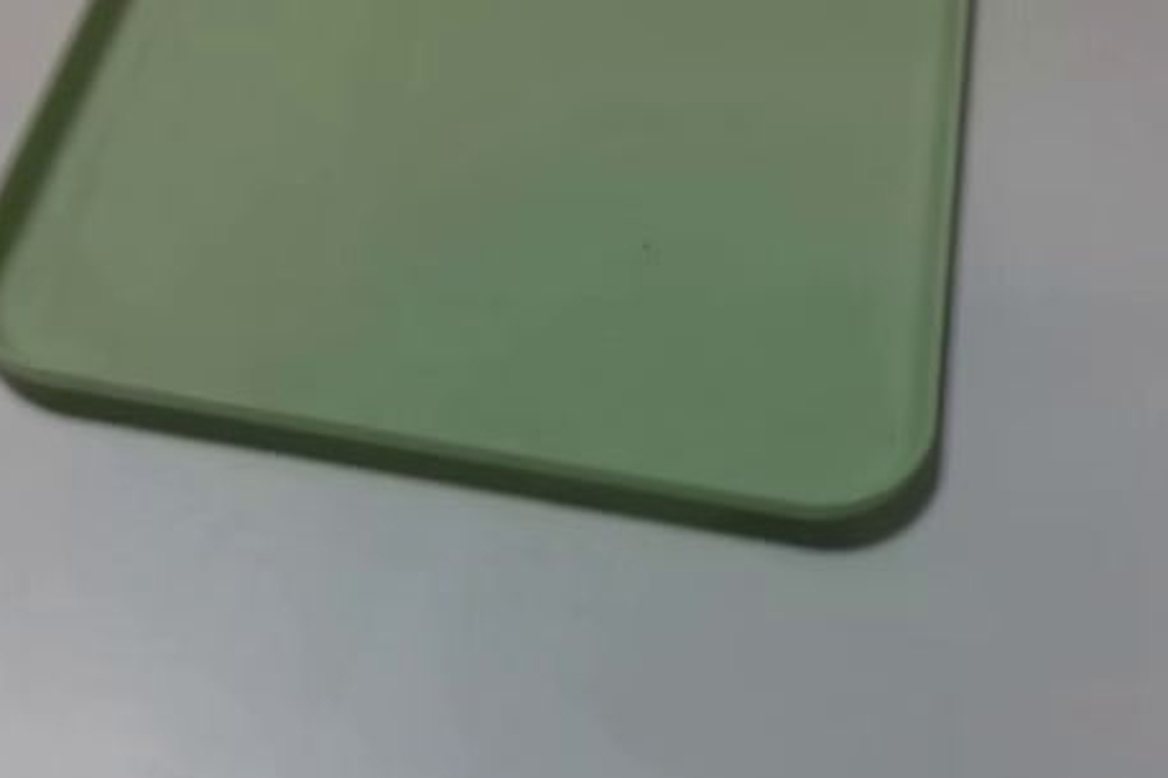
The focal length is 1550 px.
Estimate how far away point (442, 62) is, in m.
0.440
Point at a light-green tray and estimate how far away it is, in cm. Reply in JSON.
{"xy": [501, 202], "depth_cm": 41.7}
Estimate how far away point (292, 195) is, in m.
0.416
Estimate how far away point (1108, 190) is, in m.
0.434
